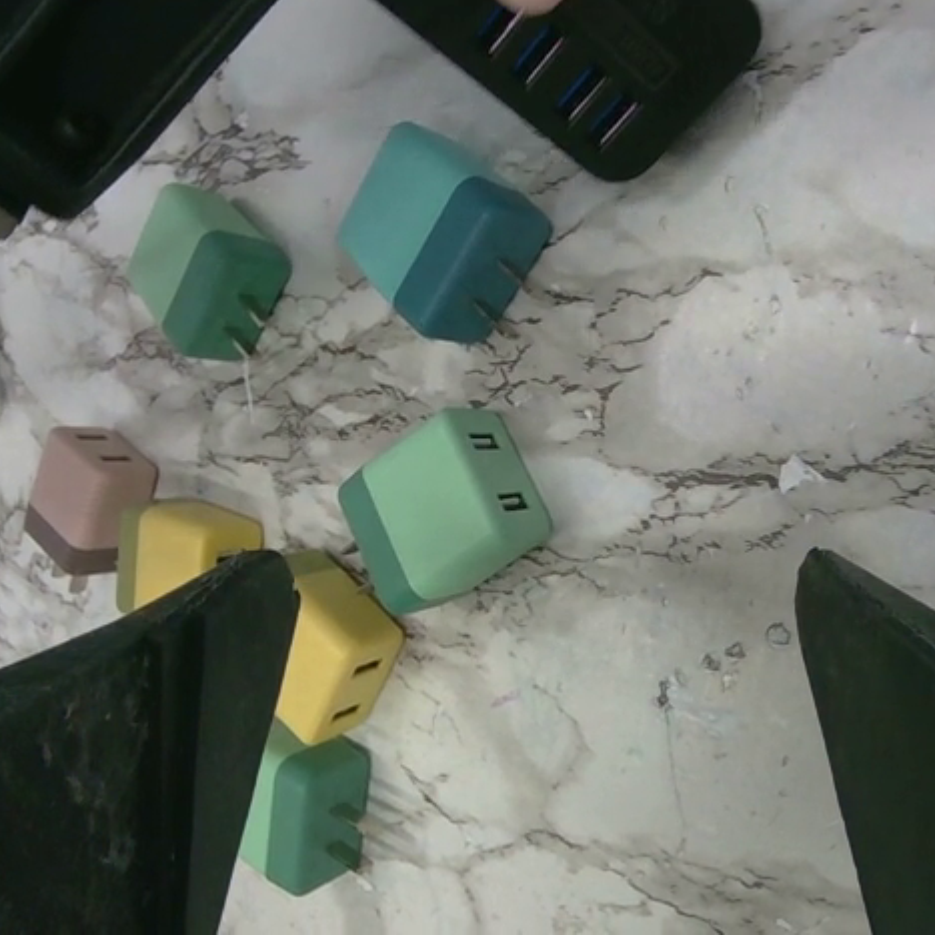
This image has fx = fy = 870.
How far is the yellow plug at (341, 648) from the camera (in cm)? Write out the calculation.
Actual span ≈ 4.8 cm
Edge pixels: (334, 736), (347, 574)
Apparent span = √((347 − 334)² + (736 − 574)²) = 163 px
Distance from the camera = focal length × actual span / apparent span = 870 × 4.8 / 163 = 25.6 cm
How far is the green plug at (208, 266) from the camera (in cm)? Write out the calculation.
Actual span ≈ 4.9 cm
Edge pixels: (172, 343), (237, 208)
Apparent span = √((237 − 172)² + (343 − 208)²) = 150 px
Distance from the camera = focal length × actual span / apparent span = 870 × 4.9 / 150 = 28.4 cm
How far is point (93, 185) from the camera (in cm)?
15.9
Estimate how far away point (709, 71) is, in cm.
18.6
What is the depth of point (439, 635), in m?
0.258
